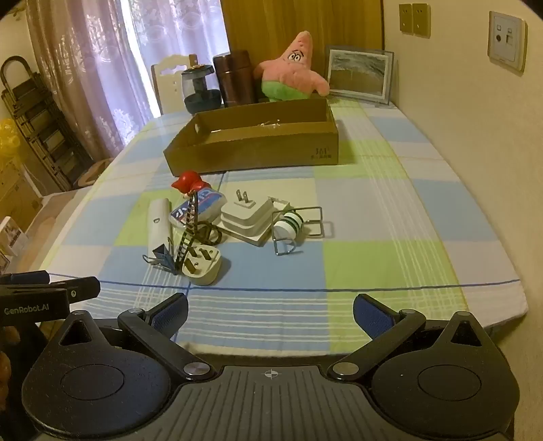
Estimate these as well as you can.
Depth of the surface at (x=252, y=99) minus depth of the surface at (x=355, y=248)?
0.398 m

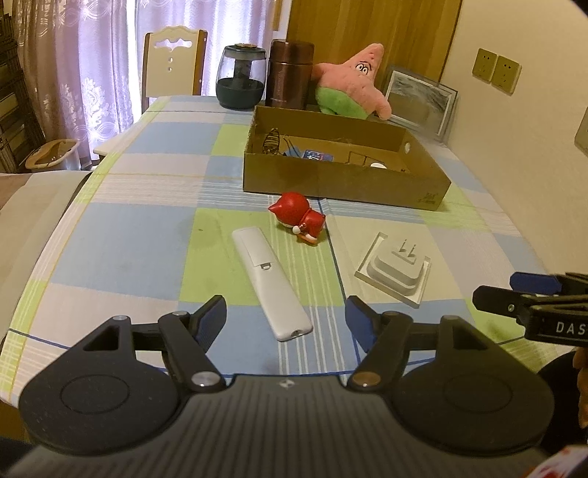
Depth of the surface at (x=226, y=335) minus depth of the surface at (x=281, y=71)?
-0.340 m

